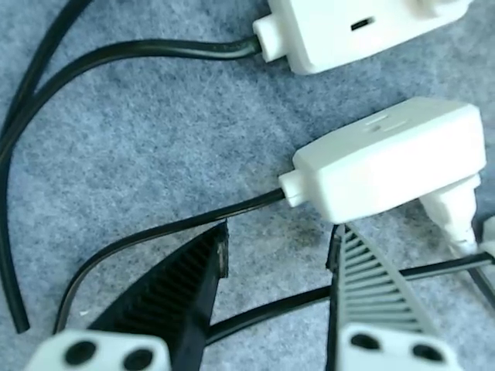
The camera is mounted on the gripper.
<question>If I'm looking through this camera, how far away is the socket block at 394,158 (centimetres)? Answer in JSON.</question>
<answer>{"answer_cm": 9.5}</answer>
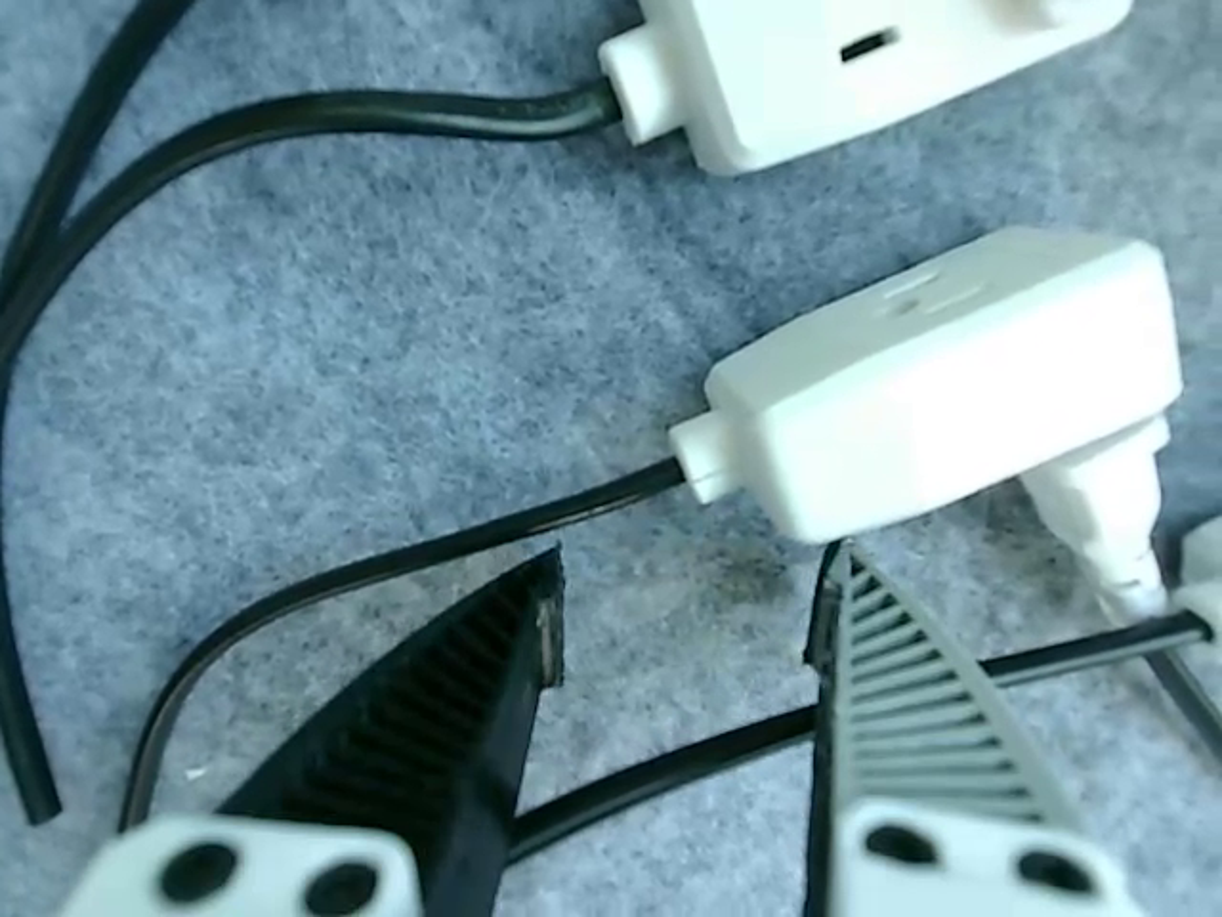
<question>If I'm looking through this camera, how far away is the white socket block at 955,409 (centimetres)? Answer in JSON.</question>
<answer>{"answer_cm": 9.5}</answer>
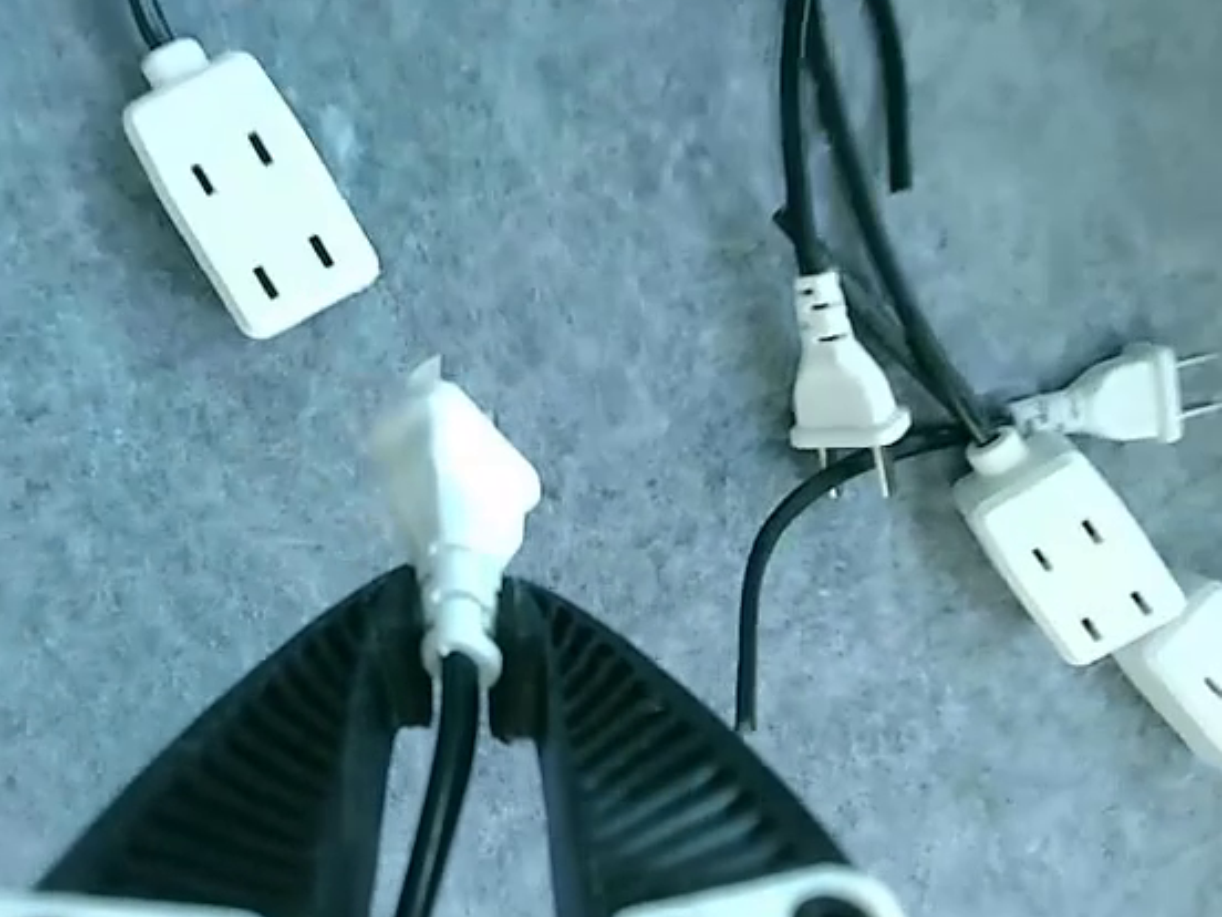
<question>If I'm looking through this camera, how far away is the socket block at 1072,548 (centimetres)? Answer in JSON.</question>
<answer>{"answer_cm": 22.3}</answer>
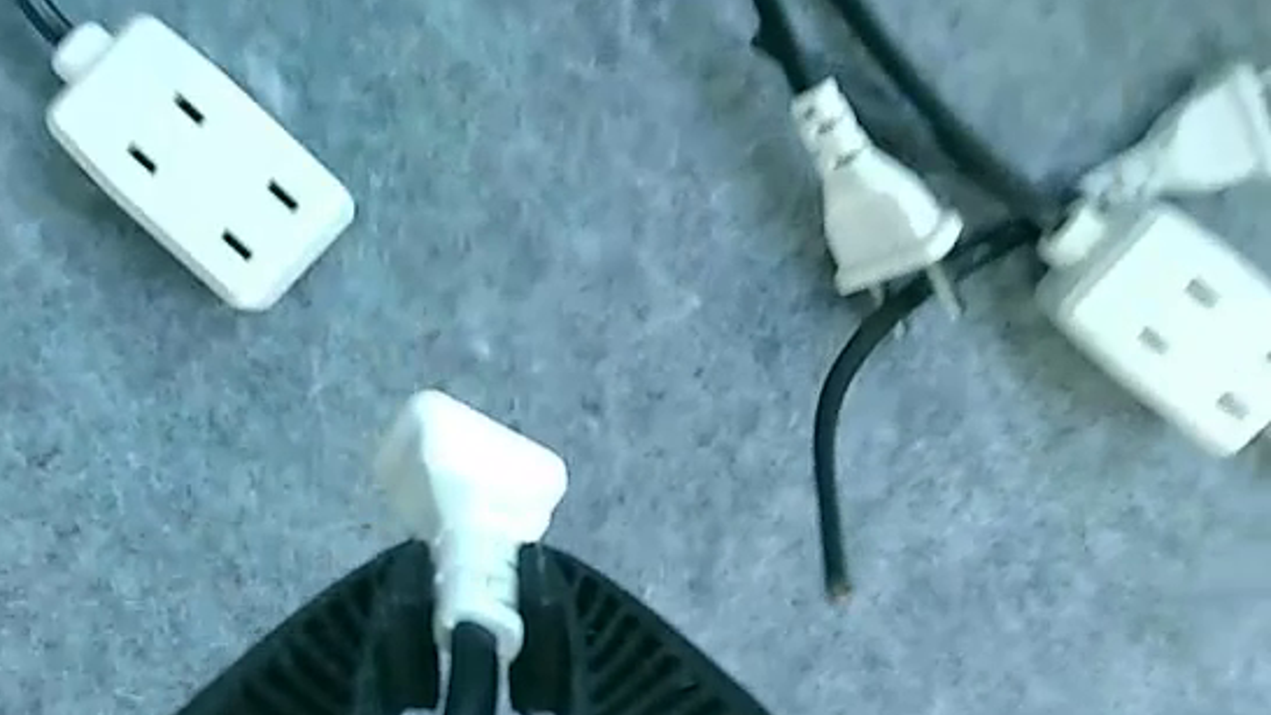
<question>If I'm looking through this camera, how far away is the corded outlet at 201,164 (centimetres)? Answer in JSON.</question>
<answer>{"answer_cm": 18.4}</answer>
